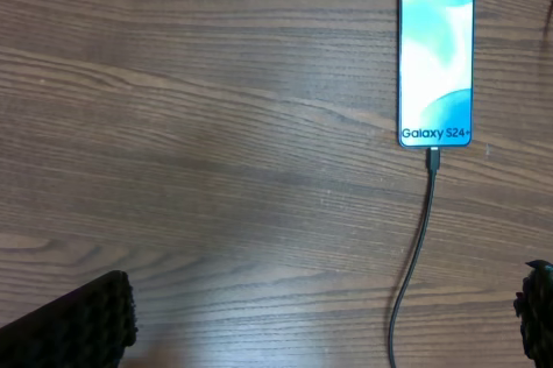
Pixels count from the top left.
Input: fingertip offset to the phone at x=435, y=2 in gripper frame? Answer in mm.
Output: right by 115, then up by 48, then forward by 319
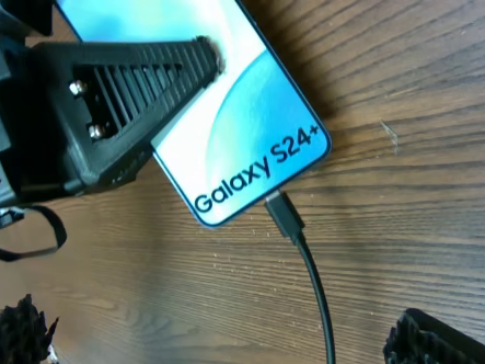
Input: fingertip offset to the phone in gripper frame? Answer in mm.
Output: right by 8, then up by 27, then forward by 89
